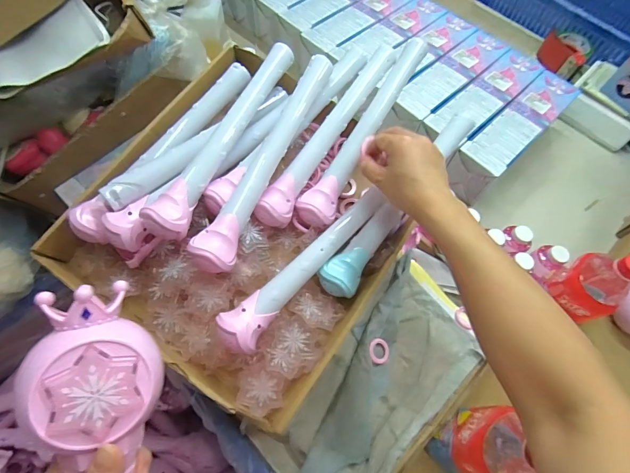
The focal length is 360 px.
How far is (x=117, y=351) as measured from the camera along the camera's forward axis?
0.794 ft

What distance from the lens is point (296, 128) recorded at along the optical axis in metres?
0.461

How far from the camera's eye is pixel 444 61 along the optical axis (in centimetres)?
78.5

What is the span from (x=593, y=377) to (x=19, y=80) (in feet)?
2.074

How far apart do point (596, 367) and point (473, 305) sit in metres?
0.095

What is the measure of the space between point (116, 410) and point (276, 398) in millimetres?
212

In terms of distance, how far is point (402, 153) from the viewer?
0.373 m

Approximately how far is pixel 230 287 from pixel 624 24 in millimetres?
1404

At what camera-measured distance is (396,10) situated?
861mm

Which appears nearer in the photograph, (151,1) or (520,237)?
(151,1)

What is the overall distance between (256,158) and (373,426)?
0.409 metres

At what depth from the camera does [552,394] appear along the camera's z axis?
261 millimetres

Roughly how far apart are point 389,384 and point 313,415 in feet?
0.409

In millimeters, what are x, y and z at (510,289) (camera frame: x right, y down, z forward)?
(166, 45, 302)

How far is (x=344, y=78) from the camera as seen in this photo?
51.0cm

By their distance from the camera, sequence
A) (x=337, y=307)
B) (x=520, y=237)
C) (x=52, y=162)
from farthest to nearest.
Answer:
(x=520, y=237)
(x=52, y=162)
(x=337, y=307)

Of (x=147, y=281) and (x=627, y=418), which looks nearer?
(x=627, y=418)

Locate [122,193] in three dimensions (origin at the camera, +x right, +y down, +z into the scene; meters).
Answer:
(-0.228, -0.051, 0.421)

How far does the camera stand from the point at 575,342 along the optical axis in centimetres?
26.2

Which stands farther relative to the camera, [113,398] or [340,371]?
[340,371]

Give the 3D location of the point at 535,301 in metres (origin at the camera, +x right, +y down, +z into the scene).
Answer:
(0.179, 0.053, 0.289)

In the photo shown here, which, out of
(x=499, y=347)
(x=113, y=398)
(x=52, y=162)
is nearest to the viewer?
(x=113, y=398)

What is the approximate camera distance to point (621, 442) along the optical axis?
22.7 centimetres
